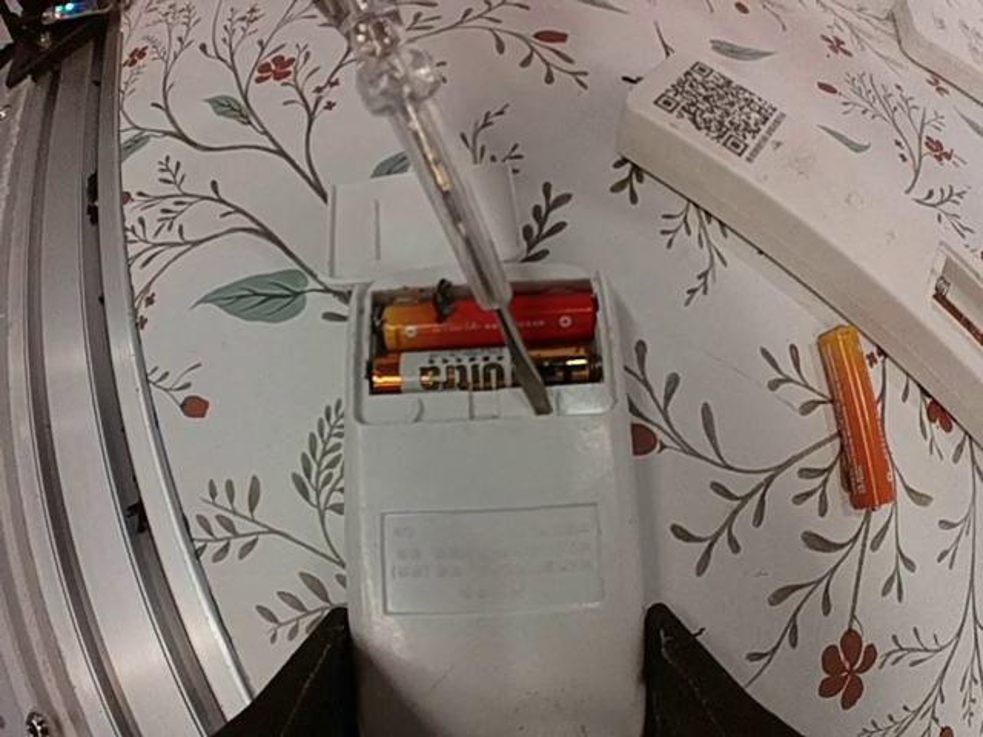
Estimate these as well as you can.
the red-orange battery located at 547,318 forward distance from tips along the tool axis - 0.033 metres
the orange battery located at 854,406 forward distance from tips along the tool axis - 0.024 metres
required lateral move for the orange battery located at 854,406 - Right
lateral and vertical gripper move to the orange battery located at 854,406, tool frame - Right 0.081 metres, up 0.036 metres
